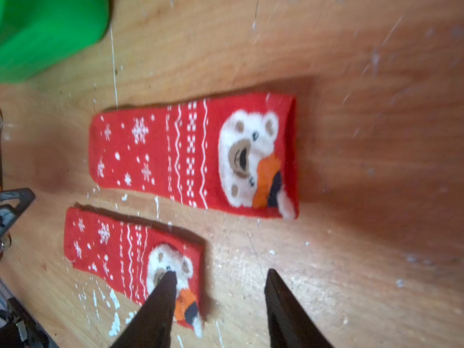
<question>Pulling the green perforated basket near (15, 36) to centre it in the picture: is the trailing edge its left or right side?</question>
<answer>left</answer>
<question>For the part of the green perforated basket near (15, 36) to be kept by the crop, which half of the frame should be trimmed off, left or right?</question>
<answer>right</answer>
